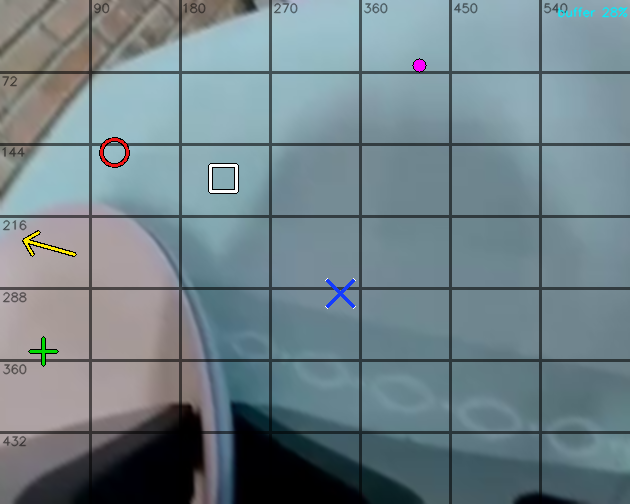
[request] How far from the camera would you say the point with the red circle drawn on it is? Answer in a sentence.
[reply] Judging by eye, the point with the red circle drawn on it is 23.8 cm from the camera.
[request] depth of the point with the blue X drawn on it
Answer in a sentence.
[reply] The range from the camera to the point with the blue X drawn on it is 12.8 cm.
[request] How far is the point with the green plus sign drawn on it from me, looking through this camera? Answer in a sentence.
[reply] In camera coordinates, the point with the green plus sign drawn on it has a depth of 13.7 cm.
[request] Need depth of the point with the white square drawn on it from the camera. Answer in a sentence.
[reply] In this image, the depth of the point with the white square drawn on it is roughly 17.8 cm.
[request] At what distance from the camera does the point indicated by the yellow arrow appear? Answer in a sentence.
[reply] The point indicated by the yellow arrow sits 14.2 cm from the camera.
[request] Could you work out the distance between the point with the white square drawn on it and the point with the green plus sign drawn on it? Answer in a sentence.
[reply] A straight line from the point with the white square drawn on it to the point with the green plus sign drawn on it would be 14.9 cm long.
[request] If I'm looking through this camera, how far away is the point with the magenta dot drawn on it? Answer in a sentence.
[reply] In this image, the depth of the point with the magenta dot drawn on it is roughly 17.9 cm.
